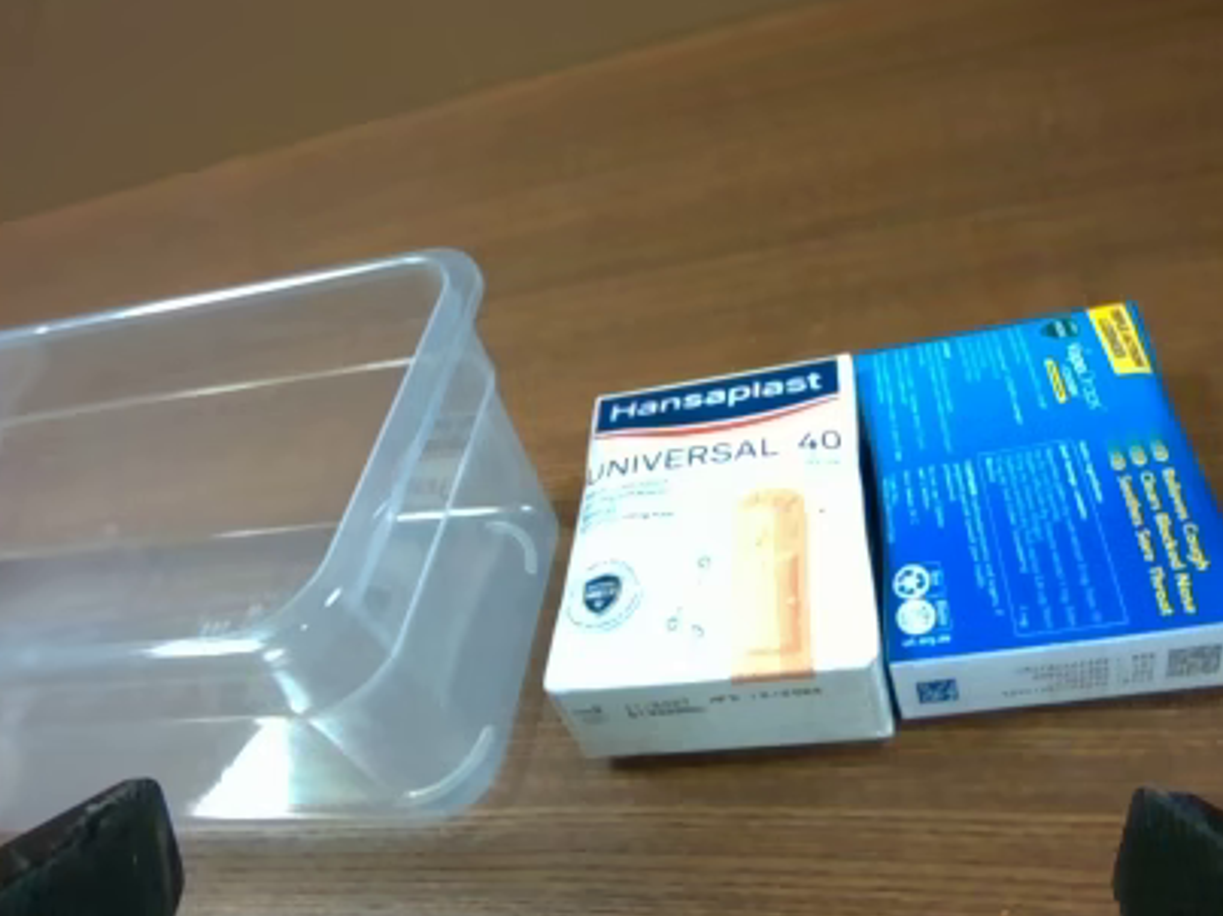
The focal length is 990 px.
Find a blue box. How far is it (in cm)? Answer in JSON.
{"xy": [1069, 592], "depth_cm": 22.1}
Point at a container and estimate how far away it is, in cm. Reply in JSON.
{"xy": [132, 541], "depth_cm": 38.3}
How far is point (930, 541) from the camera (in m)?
0.24
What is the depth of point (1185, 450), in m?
0.24
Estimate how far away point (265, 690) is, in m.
0.21
